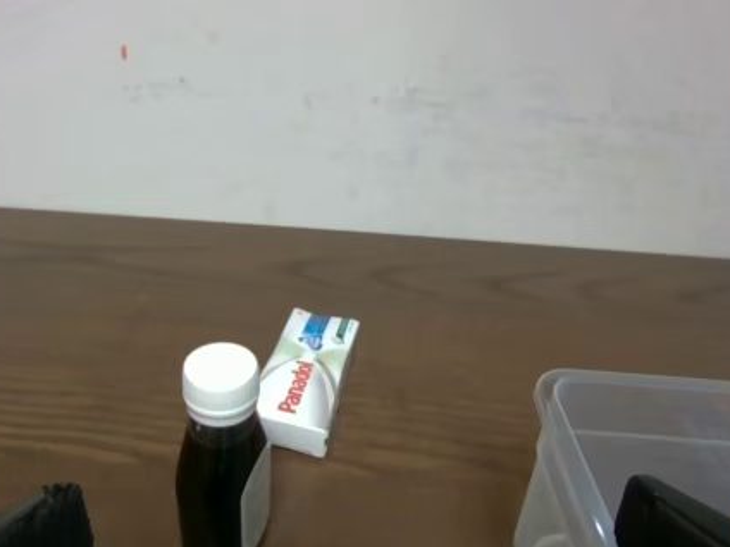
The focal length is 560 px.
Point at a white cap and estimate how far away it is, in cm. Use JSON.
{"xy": [219, 367], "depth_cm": 21.8}
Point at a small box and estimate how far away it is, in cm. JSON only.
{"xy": [303, 379], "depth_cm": 34.6}
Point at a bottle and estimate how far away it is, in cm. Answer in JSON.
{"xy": [222, 472], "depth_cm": 22.4}
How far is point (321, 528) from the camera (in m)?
0.29
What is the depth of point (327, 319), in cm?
40.8
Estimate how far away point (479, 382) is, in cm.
40.9
